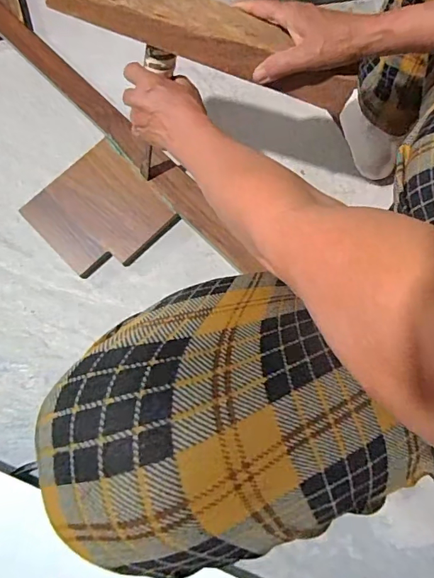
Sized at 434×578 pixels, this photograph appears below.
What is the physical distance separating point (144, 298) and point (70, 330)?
10.7 cm

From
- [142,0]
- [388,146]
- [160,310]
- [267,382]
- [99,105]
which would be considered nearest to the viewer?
[267,382]

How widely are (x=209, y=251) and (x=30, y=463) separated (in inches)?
13.58

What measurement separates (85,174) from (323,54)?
381mm

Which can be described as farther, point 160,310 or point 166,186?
point 166,186

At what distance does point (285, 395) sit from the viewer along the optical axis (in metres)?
0.208

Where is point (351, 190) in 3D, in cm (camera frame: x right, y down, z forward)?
(20.5, -15.2, 67.0)

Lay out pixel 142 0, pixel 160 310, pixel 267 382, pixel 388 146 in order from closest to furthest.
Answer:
pixel 267 382, pixel 160 310, pixel 142 0, pixel 388 146

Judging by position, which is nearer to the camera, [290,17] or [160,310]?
[160,310]

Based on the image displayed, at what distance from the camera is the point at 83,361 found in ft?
0.686

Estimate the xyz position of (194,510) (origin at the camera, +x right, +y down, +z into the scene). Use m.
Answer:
(-0.009, 0.081, 0.178)

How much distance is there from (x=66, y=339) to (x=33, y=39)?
0.488m

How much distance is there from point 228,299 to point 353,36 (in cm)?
29.4

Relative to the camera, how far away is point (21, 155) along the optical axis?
662mm

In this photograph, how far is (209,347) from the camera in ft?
0.692

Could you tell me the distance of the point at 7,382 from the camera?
1.940 ft

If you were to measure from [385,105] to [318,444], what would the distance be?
484 millimetres

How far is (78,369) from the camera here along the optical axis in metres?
0.205

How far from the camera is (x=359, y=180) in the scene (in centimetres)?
66.8

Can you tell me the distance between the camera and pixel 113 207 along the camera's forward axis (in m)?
0.632

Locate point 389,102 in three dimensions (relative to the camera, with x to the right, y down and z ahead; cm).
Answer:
(21.8, -23.6, 54.3)

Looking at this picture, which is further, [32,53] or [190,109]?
[32,53]

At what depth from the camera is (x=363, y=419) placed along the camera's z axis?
0.225m
